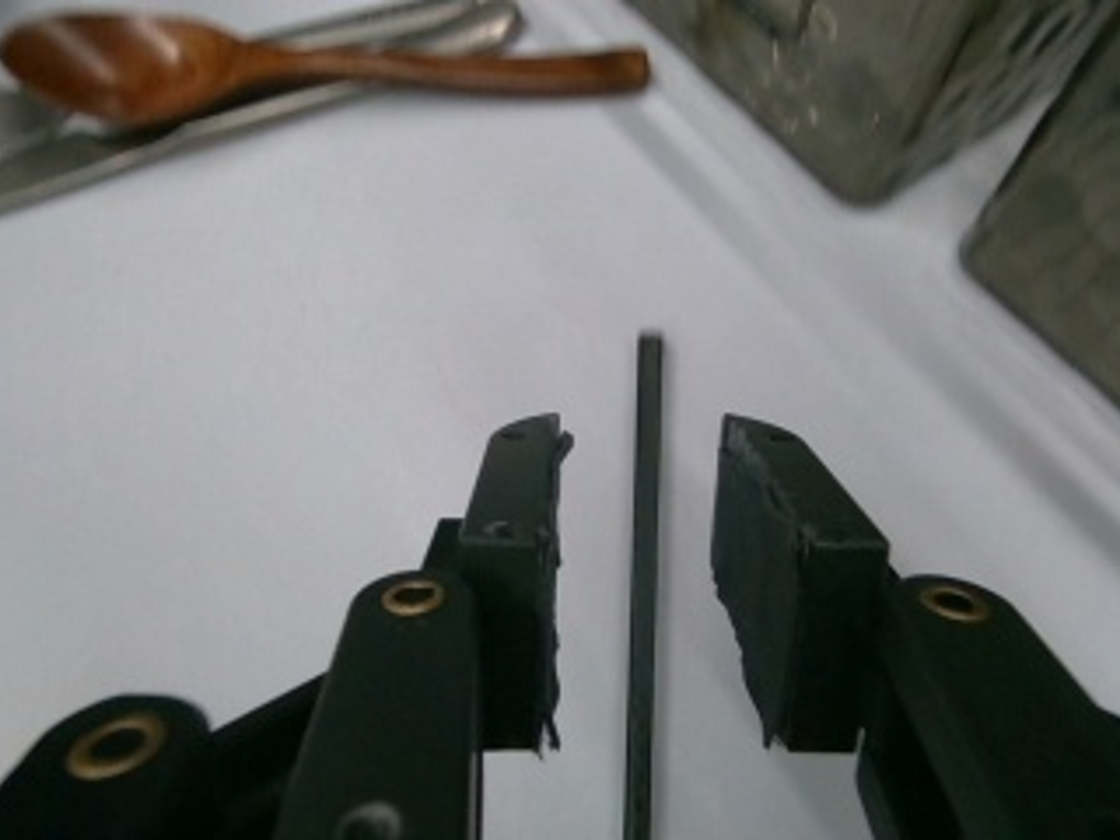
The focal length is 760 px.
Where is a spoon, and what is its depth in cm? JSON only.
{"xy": [134, 68], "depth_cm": 21.3}
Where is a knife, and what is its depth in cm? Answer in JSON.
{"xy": [75, 159], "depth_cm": 22.5}
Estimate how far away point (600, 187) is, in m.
0.210
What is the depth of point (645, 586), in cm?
16.7
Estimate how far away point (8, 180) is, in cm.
22.4
